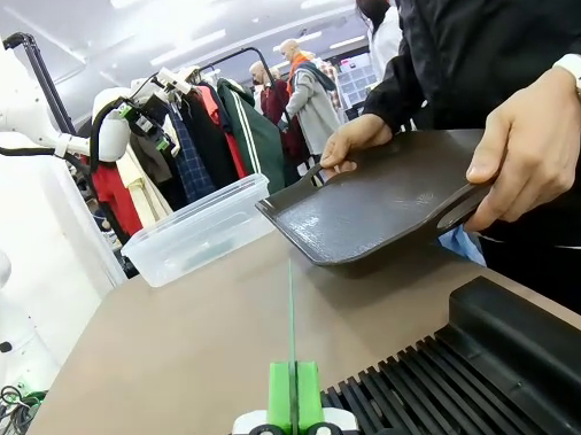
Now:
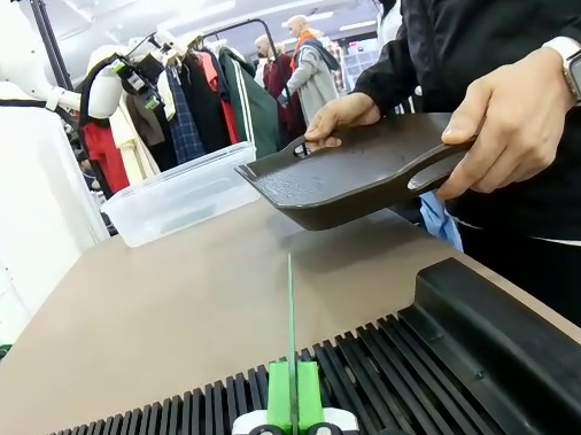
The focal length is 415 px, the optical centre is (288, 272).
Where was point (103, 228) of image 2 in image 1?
[118, 269]
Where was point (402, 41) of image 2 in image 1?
[405, 59]
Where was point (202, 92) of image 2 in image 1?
[205, 126]
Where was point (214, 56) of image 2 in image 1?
[212, 89]
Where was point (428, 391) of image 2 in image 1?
[474, 405]
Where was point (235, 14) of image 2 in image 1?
[227, 42]
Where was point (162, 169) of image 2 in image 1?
[173, 206]
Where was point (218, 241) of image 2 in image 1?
[243, 275]
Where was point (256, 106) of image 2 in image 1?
[259, 135]
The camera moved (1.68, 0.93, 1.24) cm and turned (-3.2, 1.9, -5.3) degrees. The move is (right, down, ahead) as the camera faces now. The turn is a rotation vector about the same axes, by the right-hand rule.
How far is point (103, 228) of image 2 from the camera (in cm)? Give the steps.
In image 1: (118, 269)
Lens distortion: too large to triangulate
Depth ≈ 232.9 cm
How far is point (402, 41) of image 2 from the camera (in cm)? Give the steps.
In image 1: (405, 59)
Lens distortion: too large to triangulate
Depth ≈ 57.5 cm
